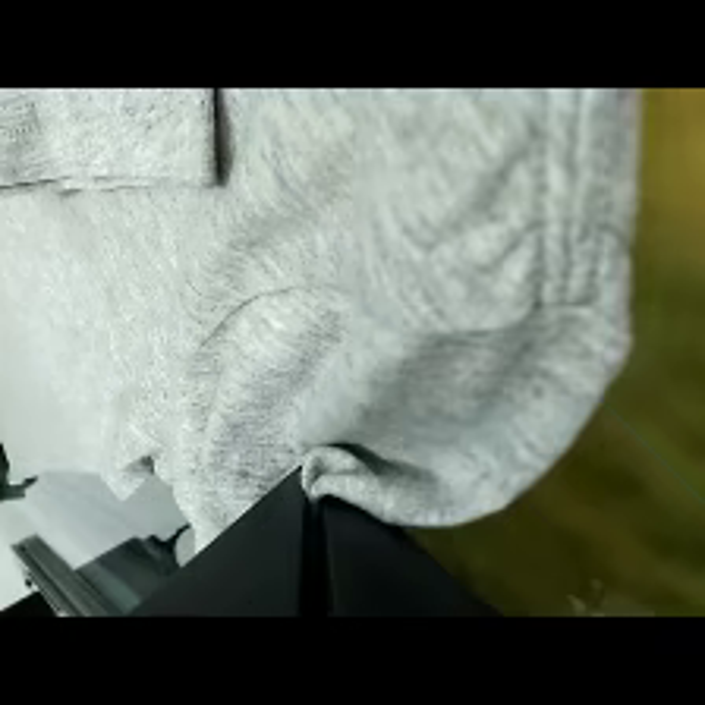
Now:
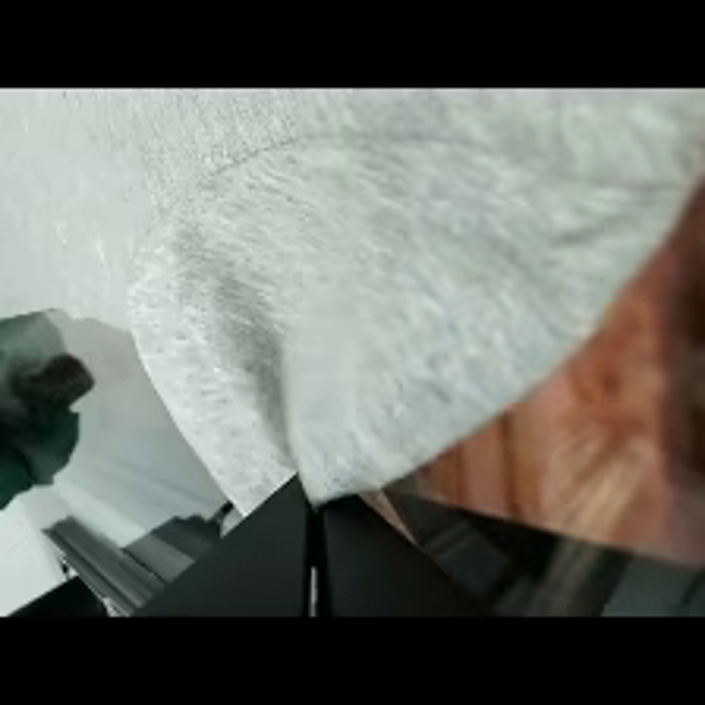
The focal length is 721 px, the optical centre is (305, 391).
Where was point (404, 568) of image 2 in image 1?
on the gripper
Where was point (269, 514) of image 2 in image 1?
on the gripper
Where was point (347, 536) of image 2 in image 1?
on the gripper
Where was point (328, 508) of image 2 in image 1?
on the gripper
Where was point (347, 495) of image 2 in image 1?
on the gripper
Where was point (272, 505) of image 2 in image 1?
on the gripper
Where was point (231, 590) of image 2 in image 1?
on the gripper
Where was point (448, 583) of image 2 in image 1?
on the gripper
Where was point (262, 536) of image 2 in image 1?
on the gripper
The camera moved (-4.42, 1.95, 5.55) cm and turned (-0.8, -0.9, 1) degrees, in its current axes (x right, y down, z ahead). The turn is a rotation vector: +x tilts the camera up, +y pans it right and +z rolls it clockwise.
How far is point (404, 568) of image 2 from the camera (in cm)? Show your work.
In image 1: it moves with the camera, so can't triangulate
Depth ≈ 11.4 cm
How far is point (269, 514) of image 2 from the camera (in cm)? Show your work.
In image 1: it moves with the camera, so can't triangulate
Depth ≈ 13.5 cm
